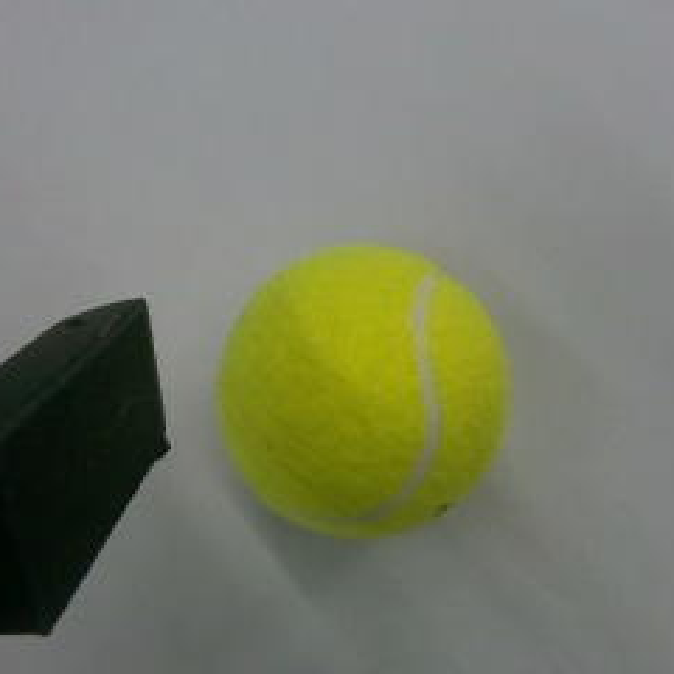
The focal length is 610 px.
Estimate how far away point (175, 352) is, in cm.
17.9
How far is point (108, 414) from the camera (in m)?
0.080
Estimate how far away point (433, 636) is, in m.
0.156
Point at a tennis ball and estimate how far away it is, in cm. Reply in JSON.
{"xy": [363, 388], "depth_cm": 11.3}
